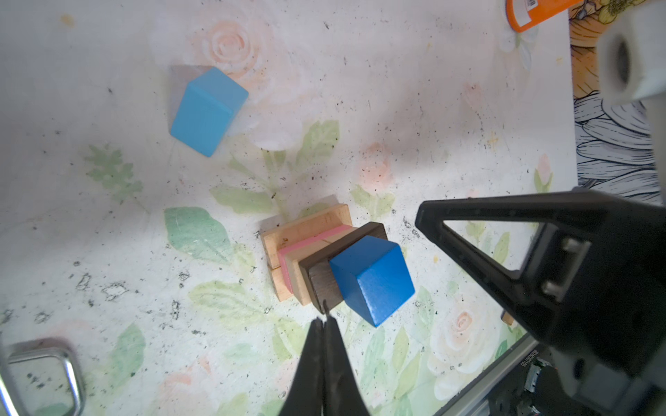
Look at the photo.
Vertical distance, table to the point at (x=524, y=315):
13 cm
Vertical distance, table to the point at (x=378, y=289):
9 cm
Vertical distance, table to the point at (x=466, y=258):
10 cm
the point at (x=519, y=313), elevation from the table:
13 cm
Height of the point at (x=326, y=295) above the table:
6 cm
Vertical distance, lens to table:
19 cm
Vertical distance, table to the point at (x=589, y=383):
15 cm
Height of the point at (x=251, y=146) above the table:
0 cm
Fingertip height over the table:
10 cm
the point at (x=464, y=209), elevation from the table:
10 cm
